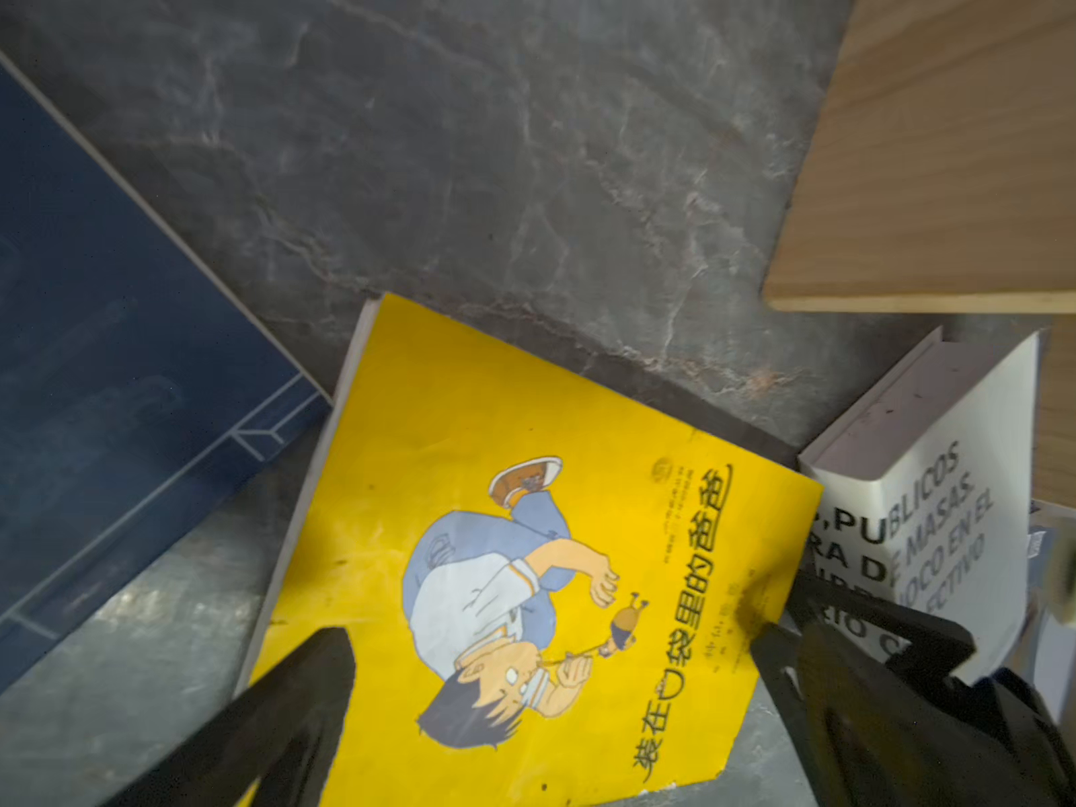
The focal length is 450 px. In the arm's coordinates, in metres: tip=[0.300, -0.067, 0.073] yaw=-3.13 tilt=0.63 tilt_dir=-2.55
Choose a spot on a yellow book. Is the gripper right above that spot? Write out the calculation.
Yellow book: pixel (546, 550)
Spot straight below the gripper: (478, 562)
Gap right in the image ≈ 0.023 m
Gap up in the image ≈ -0.002 m
Image right, in the arm's axes = (cos(yaw), sin(yaw)) = (cos(-3.13), sin(-3.13)) = (-1.000, -0.012)
Image up, in the arm's axes = (-sin(yaw), cos(yaw)) = (0.012, -1.000)
Move = gap right × image right + gap up × image up = 0.023 × (-1.000, -0.012) + (-0.002) × (0.012, -1.000) = (-0.023, 0.002) m
Target = tip + move = (0.300, -0.067) + (-0.023, 0.002) = (0.277, -0.065) m
Length of the move = √((-0.023)² + 0.002²) = 0.023 m
Lined up (within 0.02 m)? 0.023 ≥ 0.02, so no
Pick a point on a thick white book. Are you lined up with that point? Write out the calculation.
Thick white book: pixel (923, 460)
Spot straight below the gripper: (478, 562)
Gap right in the image ≈ 0.214 m
Gap up in the image ≈ 0.005 m
Image right, in the arm's axes = (cos(yaw), sin(yaw)) = (cos(-3.13), sin(-3.13)) = (-1.000, -0.012)
Image up, in the arm's axes = (-sin(yaw), cos(yaw)) = (0.012, -1.000)
Move = gap right × image right + gap up × image up = 0.214 × (-1.000, -0.012) + 0.005 × (0.012, -1.000) = (-0.214, -0.008) m
Target = tip + move = (0.300, -0.067) + (-0.214, -0.008) = (0.086, -0.075) m
Length of the move = √((-0.214)² + (-0.008)²) = 0.214 m
Lined up (within 0.02 m)? 0.214 ≥ 0.02, so no
